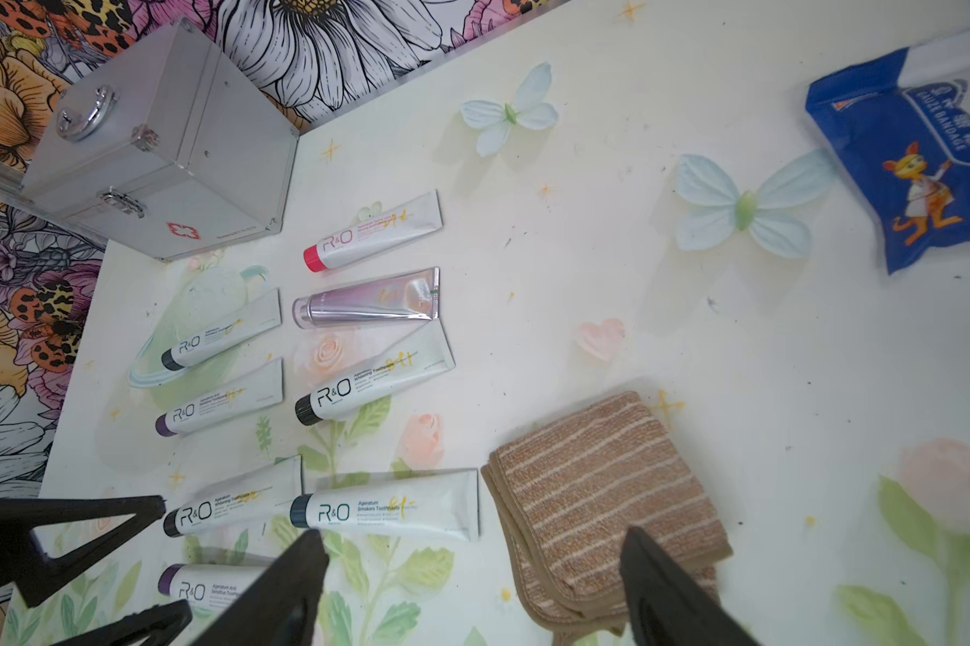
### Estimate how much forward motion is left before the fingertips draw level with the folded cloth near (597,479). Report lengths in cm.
12.1

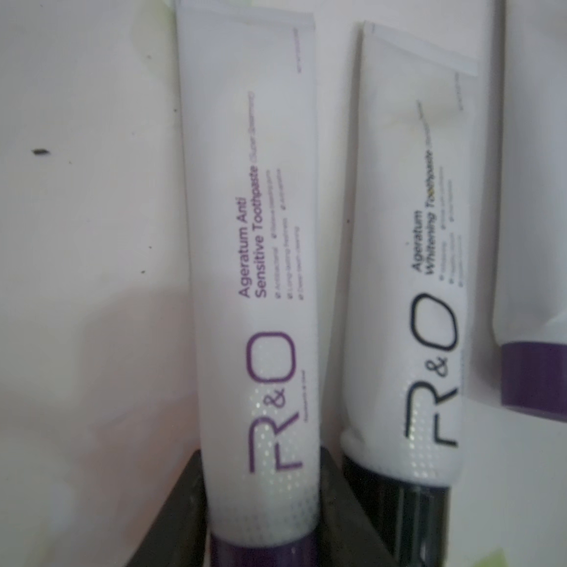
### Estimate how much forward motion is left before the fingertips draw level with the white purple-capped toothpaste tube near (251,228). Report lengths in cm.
2.0

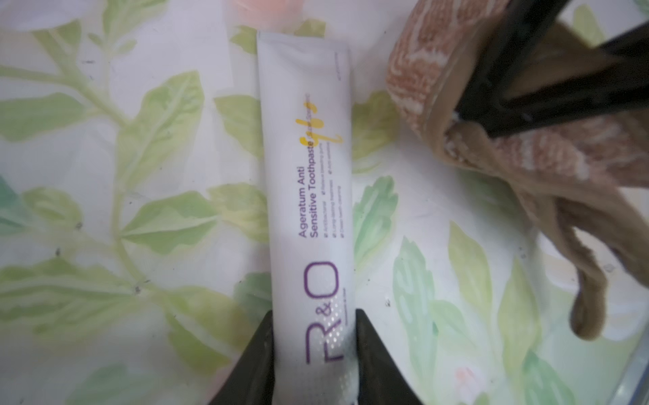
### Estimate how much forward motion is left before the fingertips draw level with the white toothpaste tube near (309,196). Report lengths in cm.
2.0

